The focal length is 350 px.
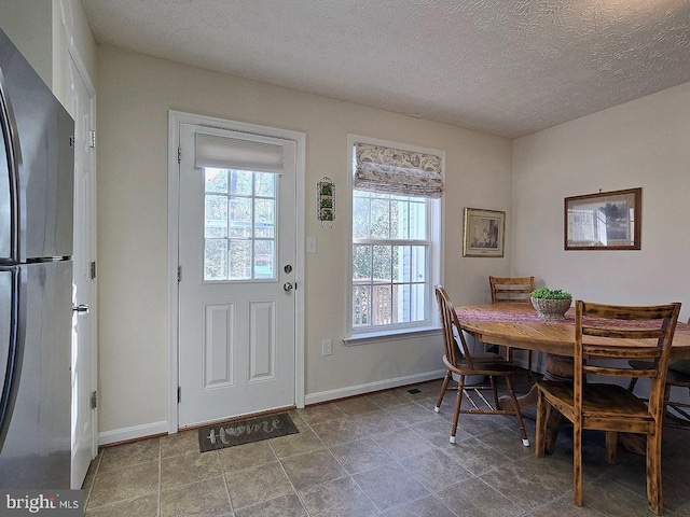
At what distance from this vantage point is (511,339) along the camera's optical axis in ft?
6.28

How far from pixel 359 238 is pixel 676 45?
230cm

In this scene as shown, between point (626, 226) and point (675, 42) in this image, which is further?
point (626, 226)

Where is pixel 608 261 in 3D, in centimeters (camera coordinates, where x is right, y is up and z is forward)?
(223, -2, 297)

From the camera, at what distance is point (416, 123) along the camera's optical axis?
125 inches

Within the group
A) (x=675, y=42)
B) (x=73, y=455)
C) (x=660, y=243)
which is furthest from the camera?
(x=660, y=243)

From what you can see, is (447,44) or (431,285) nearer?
(447,44)

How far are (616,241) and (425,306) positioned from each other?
166 centimetres

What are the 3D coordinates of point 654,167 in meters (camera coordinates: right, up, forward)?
(2.37, 0.70, 2.68)

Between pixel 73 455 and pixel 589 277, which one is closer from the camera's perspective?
pixel 73 455

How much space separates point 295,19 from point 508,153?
109 inches

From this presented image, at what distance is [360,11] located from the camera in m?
1.78

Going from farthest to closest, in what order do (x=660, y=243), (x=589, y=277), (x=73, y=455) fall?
(x=589, y=277) > (x=660, y=243) > (x=73, y=455)

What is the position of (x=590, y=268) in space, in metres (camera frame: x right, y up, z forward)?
(2.17, -0.09, 3.11)

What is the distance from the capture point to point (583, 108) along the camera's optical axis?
2.95 m

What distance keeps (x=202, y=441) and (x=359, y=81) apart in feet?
8.61

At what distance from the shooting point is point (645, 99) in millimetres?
2717

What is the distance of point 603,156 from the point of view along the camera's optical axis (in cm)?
301

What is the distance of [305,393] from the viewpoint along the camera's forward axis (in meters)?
2.70

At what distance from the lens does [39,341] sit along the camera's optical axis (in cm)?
78

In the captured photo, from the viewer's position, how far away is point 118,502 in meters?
1.64

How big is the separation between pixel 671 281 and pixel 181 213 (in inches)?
138

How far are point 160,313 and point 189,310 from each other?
0.17 m
